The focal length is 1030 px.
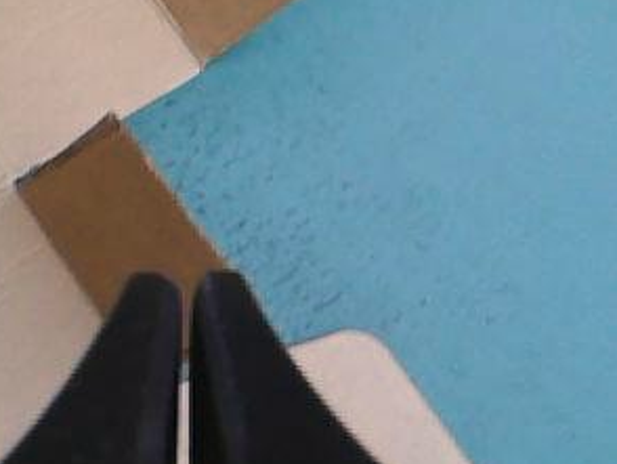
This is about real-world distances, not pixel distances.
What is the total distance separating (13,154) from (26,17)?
0.062m

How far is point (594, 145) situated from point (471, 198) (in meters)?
0.079

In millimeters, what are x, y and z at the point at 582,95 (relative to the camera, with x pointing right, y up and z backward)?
(137, 70, -543)

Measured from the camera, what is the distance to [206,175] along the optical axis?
0.451 m

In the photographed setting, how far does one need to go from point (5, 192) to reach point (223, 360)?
338 mm

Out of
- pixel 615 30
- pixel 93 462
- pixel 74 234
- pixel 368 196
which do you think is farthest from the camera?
pixel 615 30

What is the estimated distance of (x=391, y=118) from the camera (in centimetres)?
49.5

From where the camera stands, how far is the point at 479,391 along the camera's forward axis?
19.04 inches

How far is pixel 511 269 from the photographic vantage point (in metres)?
0.503

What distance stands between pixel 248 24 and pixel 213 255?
132mm

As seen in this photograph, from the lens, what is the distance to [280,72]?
0.476m

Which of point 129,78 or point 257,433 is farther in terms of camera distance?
point 129,78

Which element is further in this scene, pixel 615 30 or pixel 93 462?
pixel 615 30

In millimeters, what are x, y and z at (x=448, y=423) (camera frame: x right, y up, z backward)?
(58, -80, -474)

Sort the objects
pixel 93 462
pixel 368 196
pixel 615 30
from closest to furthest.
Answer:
pixel 93 462 < pixel 368 196 < pixel 615 30

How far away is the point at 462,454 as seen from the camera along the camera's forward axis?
474 millimetres

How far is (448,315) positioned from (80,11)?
21.2 centimetres

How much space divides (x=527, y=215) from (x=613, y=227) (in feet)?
0.154

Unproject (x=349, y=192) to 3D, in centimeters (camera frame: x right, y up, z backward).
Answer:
(1.8, 1.8, -47.8)

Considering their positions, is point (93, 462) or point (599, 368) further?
point (599, 368)

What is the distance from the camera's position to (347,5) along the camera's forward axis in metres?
0.499

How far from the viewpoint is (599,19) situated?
0.560 metres

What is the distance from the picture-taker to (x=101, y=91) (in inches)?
17.39
